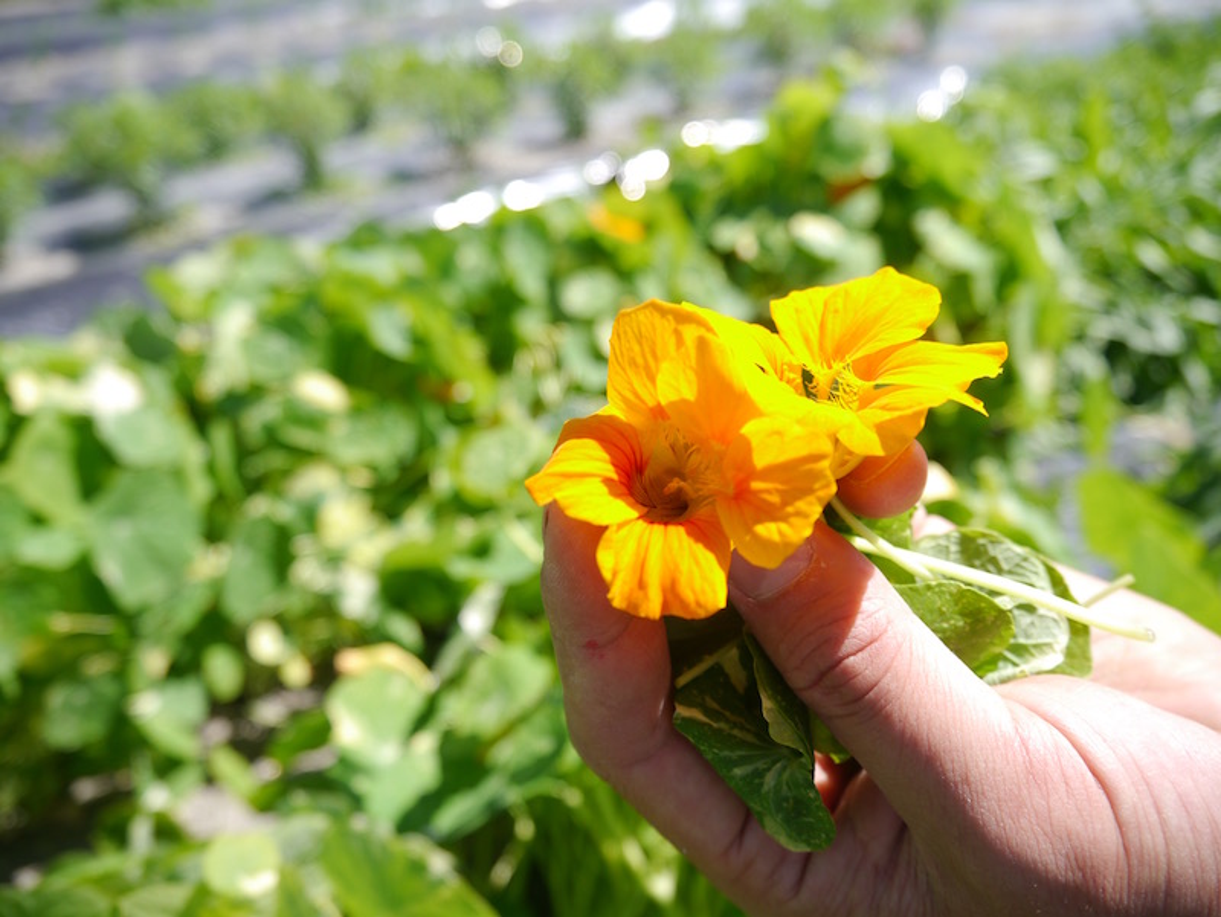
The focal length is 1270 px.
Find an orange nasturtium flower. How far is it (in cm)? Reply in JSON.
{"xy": [689, 466], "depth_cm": 22.7}
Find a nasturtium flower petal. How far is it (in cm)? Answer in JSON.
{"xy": [855, 316], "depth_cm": 23.9}
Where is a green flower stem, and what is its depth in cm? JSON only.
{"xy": [980, 580], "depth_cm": 23.6}
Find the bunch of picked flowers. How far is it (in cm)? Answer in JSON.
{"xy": [769, 489], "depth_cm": 20.7}
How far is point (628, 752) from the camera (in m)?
0.27
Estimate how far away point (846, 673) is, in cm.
22.9
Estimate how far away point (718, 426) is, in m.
0.22
